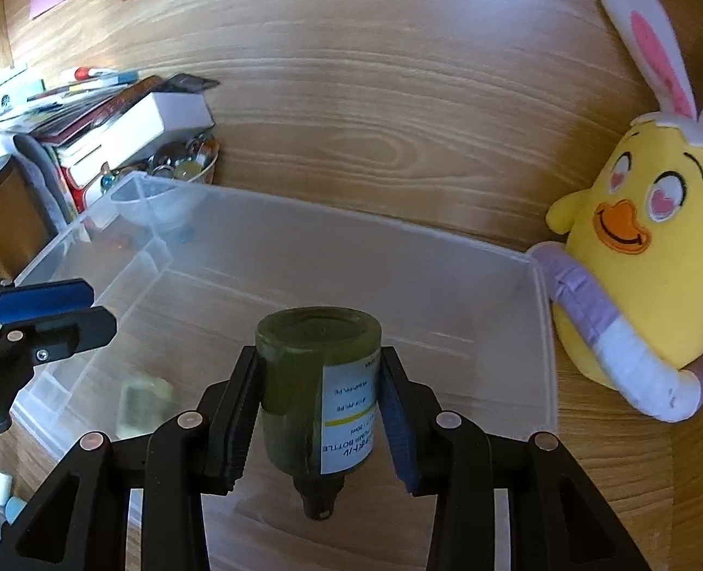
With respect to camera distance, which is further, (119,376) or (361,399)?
(119,376)

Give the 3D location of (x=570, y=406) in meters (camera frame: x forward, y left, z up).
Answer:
(0.175, -0.146, -0.079)

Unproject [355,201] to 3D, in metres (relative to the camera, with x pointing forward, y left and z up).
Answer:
(0.291, -0.004, 0.074)

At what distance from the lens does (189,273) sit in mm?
225

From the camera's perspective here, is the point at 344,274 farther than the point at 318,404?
Yes

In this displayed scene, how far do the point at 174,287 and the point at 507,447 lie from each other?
0.225 metres

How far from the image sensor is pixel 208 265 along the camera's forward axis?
22.3cm

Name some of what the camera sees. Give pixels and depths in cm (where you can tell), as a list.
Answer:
- clear plastic bin (545,349)
- dark green bottle (306,392): 9.3 cm

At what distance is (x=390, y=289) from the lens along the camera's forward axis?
7.54 inches

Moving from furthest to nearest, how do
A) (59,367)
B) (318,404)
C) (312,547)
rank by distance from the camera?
(59,367)
(312,547)
(318,404)

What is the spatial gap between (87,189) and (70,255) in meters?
0.115

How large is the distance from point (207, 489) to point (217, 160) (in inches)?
11.48

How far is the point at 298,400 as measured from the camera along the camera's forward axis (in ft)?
0.307

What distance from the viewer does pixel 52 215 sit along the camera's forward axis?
20.4cm

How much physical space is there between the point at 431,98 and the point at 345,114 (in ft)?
0.223

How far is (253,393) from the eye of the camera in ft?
0.315

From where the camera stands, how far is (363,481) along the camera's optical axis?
0.146 m

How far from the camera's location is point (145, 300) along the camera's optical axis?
207mm
